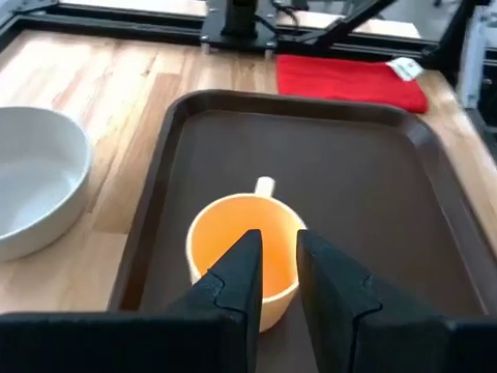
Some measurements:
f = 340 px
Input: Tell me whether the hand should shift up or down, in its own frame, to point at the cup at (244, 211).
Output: Down
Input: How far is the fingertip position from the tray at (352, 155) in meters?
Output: 0.350 metres
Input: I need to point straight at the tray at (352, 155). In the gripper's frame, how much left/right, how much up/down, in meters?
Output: Right: 0.117 metres, down: 0.052 metres
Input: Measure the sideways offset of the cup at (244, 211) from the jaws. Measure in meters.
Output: Left: 0.017 metres
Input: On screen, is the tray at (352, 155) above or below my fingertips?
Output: Above
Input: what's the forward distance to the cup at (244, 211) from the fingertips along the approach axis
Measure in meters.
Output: 0.151 metres
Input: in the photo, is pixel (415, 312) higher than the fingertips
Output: No
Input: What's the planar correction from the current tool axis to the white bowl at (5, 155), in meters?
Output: Left: 0.279 metres, down: 0.034 metres
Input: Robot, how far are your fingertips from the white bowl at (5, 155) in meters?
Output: 0.378 metres
